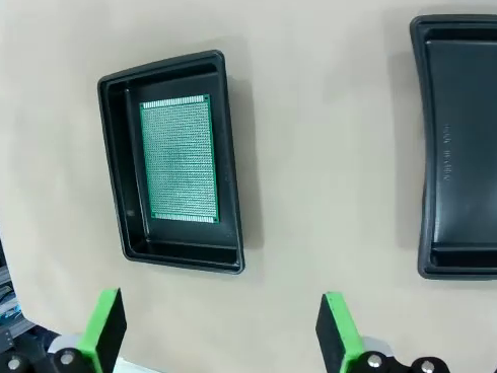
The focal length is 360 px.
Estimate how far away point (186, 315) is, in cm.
39.2
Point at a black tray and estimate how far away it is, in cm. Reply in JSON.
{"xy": [160, 241], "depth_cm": 37.9}
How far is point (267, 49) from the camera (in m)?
0.284
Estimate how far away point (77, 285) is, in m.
0.470
